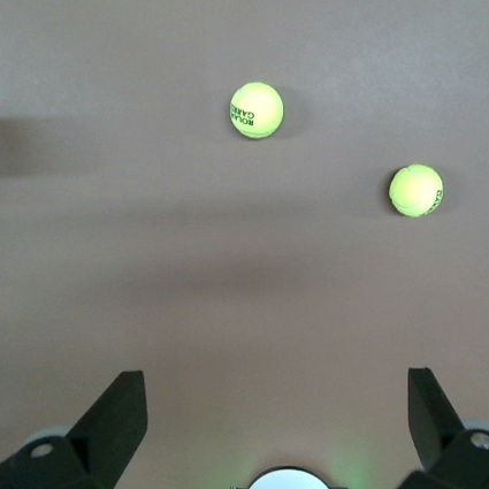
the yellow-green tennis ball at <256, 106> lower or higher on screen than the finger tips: Higher.
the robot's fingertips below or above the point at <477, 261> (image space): Below.
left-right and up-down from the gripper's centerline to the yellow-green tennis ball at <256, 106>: Left: 4.6 cm, up: 14.6 cm.
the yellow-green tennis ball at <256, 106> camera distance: 54.0 cm.
